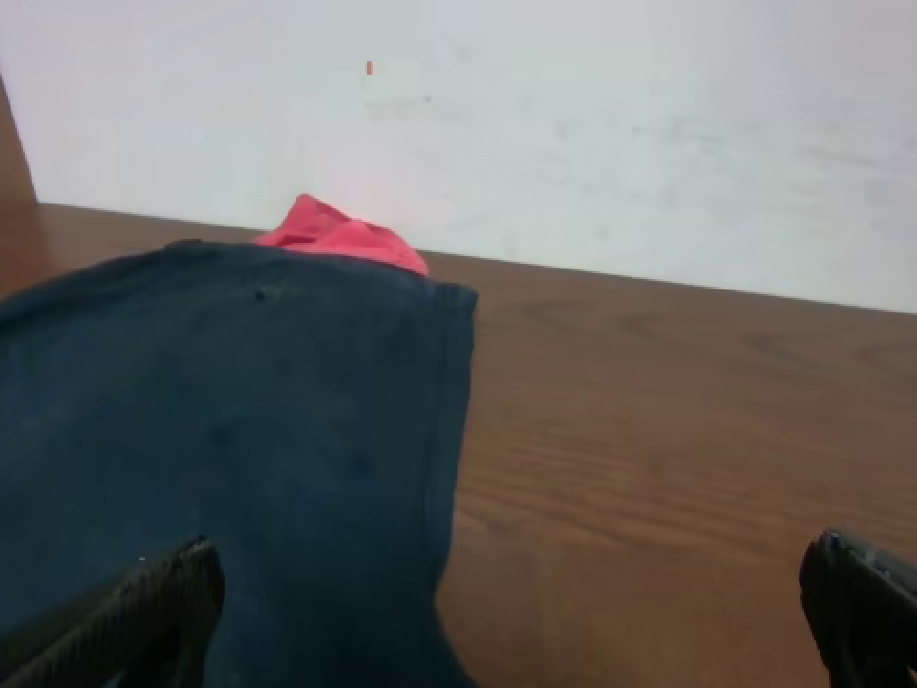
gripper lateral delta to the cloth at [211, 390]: Left: 14.8 cm.
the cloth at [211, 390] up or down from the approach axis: Down.
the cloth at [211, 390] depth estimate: 30.0 cm.
